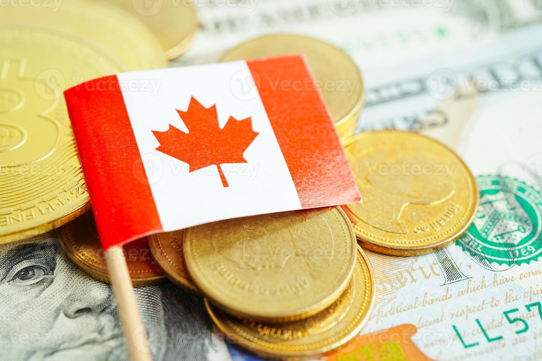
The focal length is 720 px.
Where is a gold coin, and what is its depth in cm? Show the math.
Position in the image: (273, 262)
Edge pixels: (186, 267), (354, 257)
Size in pixels = √((354 − 186)² + (267 − 257)²) = 168 px
Physical size ≈ 2.1 cm
Distance from the camera = focal length × physical size / size in pixels = 720 × 2.1 / 168 = 9.0 cm
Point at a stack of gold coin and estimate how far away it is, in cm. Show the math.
Position in the image: (323, 70)
Edge pixels: (258, 37), (362, 102)
Size in pixels = √((362 − 258)² + (102 − 37)²) = 123 px
Physical size ≈ 1.9 cm
Distance from the camera = focal length × physical size / size in pixels = 720 × 1.9 / 123 = 11.1 cm
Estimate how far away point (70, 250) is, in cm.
9.6
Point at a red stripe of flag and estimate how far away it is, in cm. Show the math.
Position in the image: (112, 163)
Edge pixels: (89, 81), (131, 239)
Size in pixels = √((131 − 89)² + (239 − 81)²) = 163 px
Physical size ≈ 2.1 cm
Distance from the camera = focal length × physical size / size in pixels = 720 × 2.1 / 163 = 9.3 cm
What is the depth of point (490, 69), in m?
0.13
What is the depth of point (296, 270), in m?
0.09
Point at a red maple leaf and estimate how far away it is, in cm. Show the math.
Position in the image: (206, 139)
Edge pixels: (154, 136), (251, 141)
Size in pixels = √((251 − 154)² + (141 − 136)²) = 97 px
Physical size ≈ 1.3 cm
Distance from the camera = focal length × physical size / size in pixels = 720 × 1.3 / 97 = 9.6 cm
